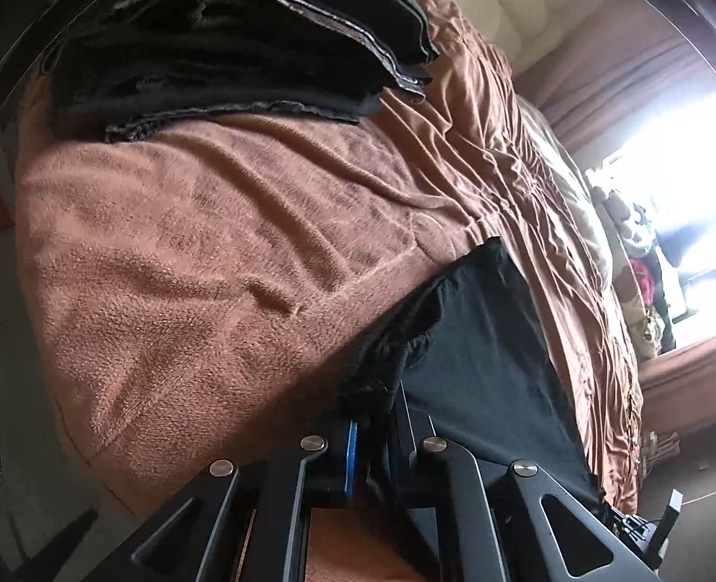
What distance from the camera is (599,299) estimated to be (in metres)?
0.706

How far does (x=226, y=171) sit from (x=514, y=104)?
799 millimetres

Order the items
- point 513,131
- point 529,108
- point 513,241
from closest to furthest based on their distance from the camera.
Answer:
point 513,241 → point 513,131 → point 529,108

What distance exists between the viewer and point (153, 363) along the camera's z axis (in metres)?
0.092

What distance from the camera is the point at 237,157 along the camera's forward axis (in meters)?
0.155

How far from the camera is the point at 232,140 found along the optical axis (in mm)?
163

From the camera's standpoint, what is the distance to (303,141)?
195 mm

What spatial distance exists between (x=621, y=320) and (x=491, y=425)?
1.417 metres

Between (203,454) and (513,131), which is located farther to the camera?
(513,131)

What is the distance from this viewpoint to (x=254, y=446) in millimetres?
104

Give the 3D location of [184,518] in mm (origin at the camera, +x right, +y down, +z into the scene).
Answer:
(-43, 54, 46)

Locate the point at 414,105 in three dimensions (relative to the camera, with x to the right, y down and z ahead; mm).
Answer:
(72, -249, 334)

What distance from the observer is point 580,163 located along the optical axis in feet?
3.569

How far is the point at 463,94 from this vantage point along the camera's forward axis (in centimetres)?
35.0

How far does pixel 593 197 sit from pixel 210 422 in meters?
1.673

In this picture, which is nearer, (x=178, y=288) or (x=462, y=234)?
(x=178, y=288)

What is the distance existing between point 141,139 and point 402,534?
264mm

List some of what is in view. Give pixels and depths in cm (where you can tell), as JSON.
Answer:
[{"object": "brown bedspread", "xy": [200, 245], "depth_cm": 12.3}, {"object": "curtain", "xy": [621, 68]}, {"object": "black pants", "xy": [487, 341], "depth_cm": 22.2}]
